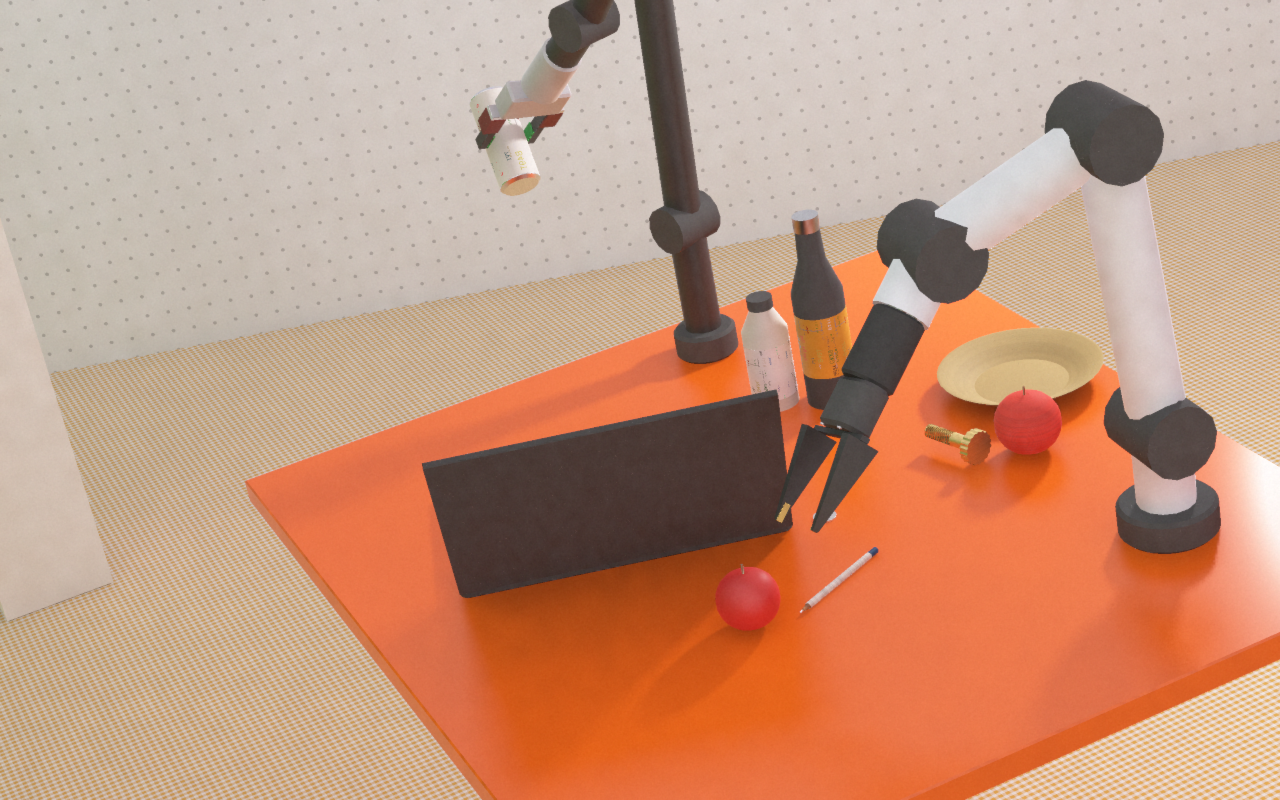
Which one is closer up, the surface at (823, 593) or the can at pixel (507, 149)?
The surface at (823, 593).

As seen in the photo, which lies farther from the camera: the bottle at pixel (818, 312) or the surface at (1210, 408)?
The surface at (1210, 408).

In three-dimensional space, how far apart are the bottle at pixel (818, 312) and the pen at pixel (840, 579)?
Around 0.40 m.

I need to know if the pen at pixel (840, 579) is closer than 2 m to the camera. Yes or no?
No.

